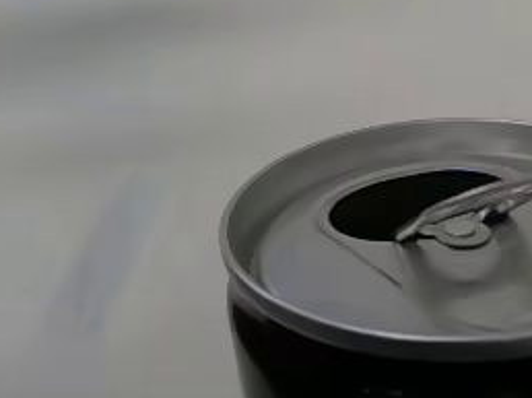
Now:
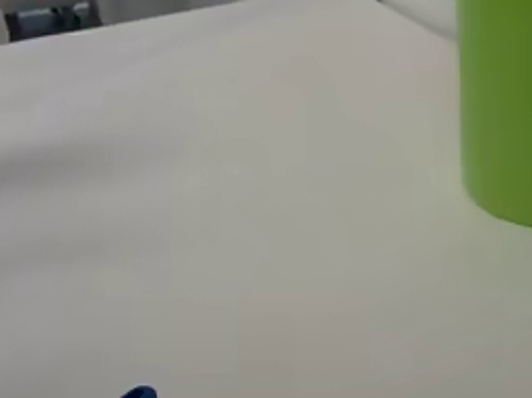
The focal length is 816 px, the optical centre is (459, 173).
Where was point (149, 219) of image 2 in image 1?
[358, 89]
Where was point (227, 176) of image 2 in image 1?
[454, 34]
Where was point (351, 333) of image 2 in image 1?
out of view
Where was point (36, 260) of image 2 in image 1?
[197, 145]
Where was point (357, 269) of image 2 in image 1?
out of view
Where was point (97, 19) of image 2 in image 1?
out of view
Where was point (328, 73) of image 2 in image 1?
out of view
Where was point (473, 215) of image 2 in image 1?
out of view
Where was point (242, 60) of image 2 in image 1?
out of view
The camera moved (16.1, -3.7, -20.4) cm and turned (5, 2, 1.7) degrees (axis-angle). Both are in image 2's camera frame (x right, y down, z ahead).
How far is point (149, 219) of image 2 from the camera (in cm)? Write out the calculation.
Same point in image 1: (358, 89)
Lens distortion: small
Corrected for the turn = (358, 89) rotated by (-5, -2, -1.7) degrees = (328, 164)
Disparity in x = 328 - 149 = 179 px
Pixels from centre = 328 - 459 = -131 px
Depth = (focal length * move right - pixels from centre * move ahead) / disparity = (816 * 16.1 - (-131) * (-20.4)) / 179 = (13137.6 - 2672.4) / 179 = 10465.2 / 179 = 58.5 cm
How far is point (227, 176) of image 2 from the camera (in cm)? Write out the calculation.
Same point in image 1: (454, 34)
Lens distortion: small
Corrected for the turn = (454, 34) rotated by (-5, -2, -1.7) degrees = (423, 107)
Disparity in x = 423 - 227 = 196 px
Pixels from centre = 423 - 459 = -36 px
Depth = (focal length * move right - pixels from centre * move ahead) / disparity = (816 * 16.1 - (-36) * (-20.4)) / 196 = (13137.6 - 734.4) / 196 = 12403.2 / 196 = 63.3 cm
